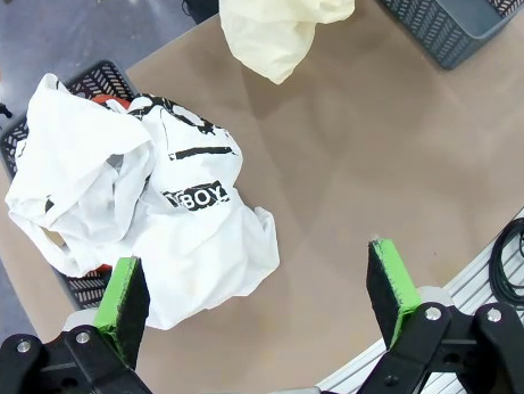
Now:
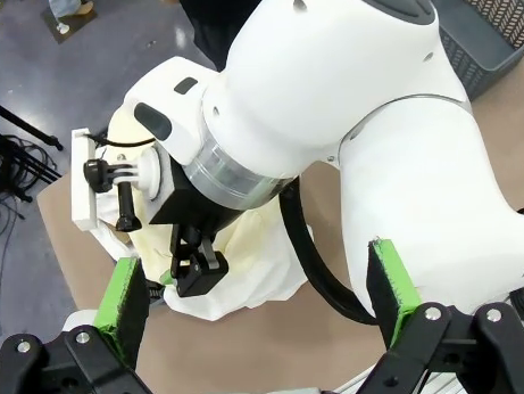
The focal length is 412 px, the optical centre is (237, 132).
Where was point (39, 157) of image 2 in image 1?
out of view
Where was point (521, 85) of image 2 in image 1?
[505, 54]
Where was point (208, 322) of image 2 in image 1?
hidden
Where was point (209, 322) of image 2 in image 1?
hidden
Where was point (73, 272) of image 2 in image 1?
[16, 268]
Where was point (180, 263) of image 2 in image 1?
hidden
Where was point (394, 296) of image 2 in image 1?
on the gripper
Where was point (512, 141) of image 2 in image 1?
[495, 115]
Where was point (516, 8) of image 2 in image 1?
out of view
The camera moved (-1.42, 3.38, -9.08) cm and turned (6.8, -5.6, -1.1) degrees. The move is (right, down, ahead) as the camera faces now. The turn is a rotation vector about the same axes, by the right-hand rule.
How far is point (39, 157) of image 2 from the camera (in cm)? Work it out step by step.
Same point in image 1: out of view, so can't triangulate
Depth ≈ 187.5 cm
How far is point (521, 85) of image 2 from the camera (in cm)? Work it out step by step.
Same point in image 1: (505, 54)
Lens distortion: too large to triangulate
Depth ≈ 70.3 cm
